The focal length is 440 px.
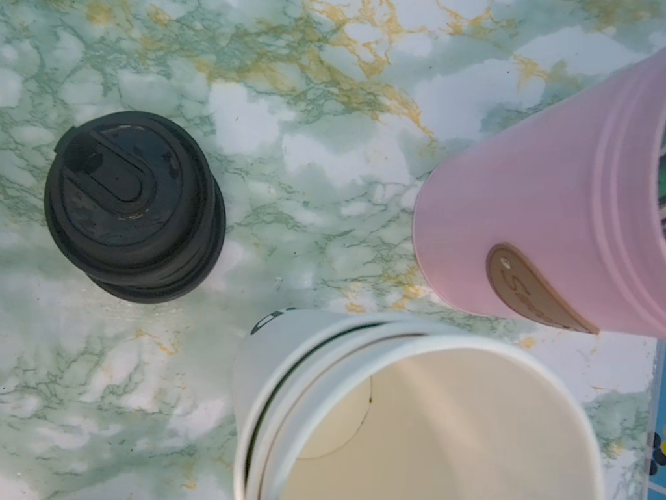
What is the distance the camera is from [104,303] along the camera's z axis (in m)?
0.240

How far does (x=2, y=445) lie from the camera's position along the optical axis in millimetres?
218

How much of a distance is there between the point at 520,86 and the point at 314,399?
293mm

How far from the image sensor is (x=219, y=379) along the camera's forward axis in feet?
0.839

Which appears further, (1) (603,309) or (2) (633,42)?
(2) (633,42)

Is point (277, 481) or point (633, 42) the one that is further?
point (633, 42)

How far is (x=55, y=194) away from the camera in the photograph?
0.197 metres

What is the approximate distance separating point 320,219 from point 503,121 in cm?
13.9

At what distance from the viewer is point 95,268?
0.206 m

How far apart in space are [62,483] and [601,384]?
0.357 metres

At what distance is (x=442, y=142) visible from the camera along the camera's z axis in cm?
30.7

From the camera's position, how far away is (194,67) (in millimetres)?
265

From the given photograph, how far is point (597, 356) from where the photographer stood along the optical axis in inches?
12.93

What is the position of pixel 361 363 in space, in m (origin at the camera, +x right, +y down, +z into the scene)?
(0.006, 0.024, 0.098)

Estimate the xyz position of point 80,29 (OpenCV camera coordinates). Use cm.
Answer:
(-15.1, -12.3, 24.8)

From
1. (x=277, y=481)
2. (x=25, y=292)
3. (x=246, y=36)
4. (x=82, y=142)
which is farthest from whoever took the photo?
(x=246, y=36)

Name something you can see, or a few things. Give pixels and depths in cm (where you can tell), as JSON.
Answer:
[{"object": "pink cup", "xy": [548, 230], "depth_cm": 18.9}, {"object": "top cup", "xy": [433, 480]}]

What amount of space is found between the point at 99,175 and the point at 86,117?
0.065 m
